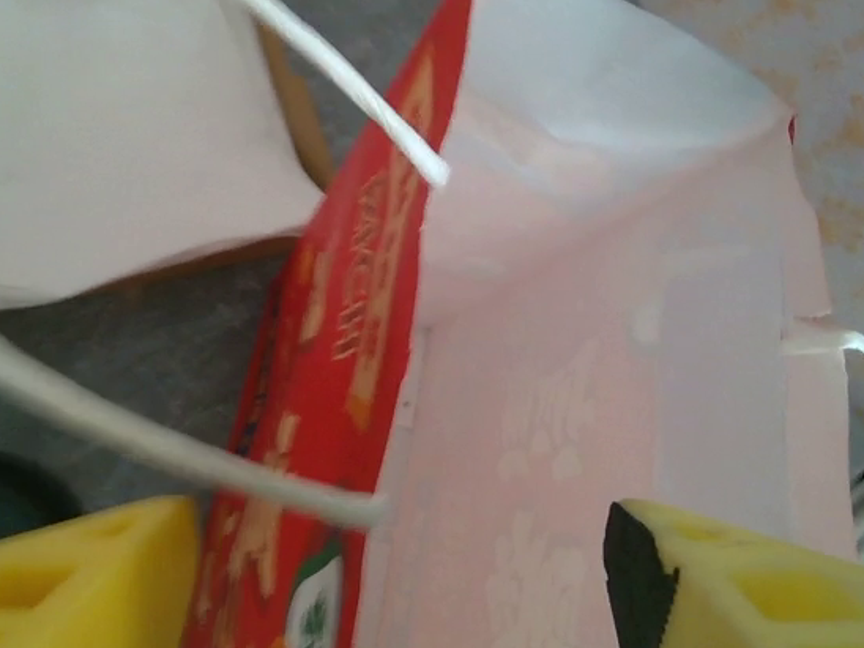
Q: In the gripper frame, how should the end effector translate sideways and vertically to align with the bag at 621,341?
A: right: 0.084 m and down: 0.041 m
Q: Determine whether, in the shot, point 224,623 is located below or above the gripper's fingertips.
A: below
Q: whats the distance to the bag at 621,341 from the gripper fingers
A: 0.164 m
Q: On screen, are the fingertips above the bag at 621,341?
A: no
